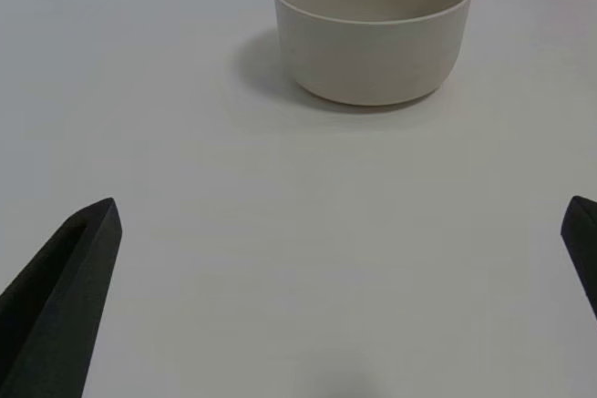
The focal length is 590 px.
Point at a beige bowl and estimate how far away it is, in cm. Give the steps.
Pixel: (373, 35)
Endpoints: (276, 27), (465, 27)
Size in pixels = 465 - 276 = 189 px
Actual size ≈ 10.0 cm
Distance from the camera = focal length * actual size / size in pixels = 590 * 10.0 / 189 = 31.2 cm
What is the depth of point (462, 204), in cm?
26.8
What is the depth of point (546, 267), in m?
0.236
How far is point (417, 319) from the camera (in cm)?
22.0
